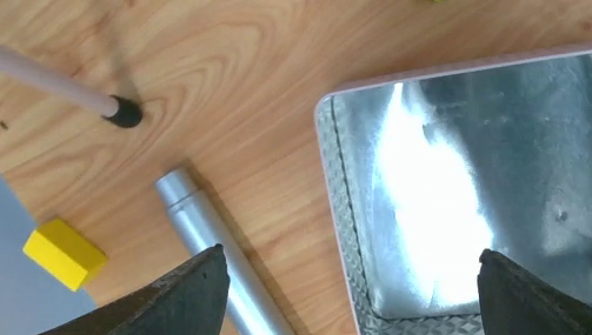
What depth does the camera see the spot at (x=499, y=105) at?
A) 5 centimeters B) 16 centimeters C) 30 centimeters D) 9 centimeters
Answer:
C
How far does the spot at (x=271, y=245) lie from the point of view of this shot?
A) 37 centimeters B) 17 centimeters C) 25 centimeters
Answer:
A
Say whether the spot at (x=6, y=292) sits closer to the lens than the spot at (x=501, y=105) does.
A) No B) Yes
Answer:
A
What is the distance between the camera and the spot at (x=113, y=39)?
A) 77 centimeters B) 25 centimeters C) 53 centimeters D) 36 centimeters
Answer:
D
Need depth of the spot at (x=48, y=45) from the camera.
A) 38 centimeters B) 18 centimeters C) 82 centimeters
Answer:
A
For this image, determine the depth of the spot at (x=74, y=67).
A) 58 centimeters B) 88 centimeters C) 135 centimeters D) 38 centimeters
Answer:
D
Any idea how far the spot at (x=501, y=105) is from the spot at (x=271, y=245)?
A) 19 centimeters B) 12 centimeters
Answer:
A
